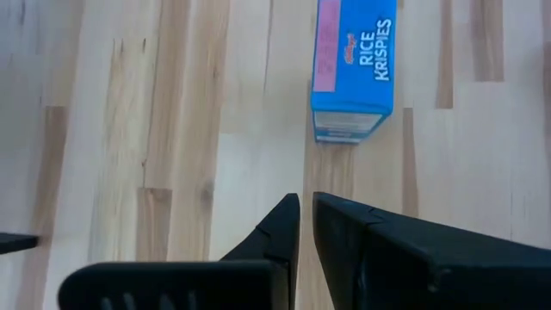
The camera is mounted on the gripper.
[request] Give an estimate of the distance between the spot at [122, 60] and the spot at [233, 44]. [centimeters]
[reply] 12.7 cm
[request] Which of the spot at [506, 24] and the spot at [374, 89] is the camera farther from?
[reply] the spot at [506, 24]
[request] Which is closer: the spot at [366, 141], the spot at [116, 28]?
[reply] the spot at [366, 141]
[request] If you stretched a string from the spot at [116, 28] straight to the spot at [366, 141], how long would it be in centimeters?
[reply] 29.8 cm
[request] What's the depth of the spot at [233, 44] in this frame in centimeters?
[reply] 29.0 cm
[request] I need to know if the spot at [122, 60] is closer than 48 cm to the camera. True or false?
[reply] true
[request] I want to know how far the spot at [75, 225] is from the camera. [centimeters]
[reply] 29.2 cm
[request] distance from the spot at [506, 24] to the spot at [75, 225] in centimeters?
[reply] 47.2 cm
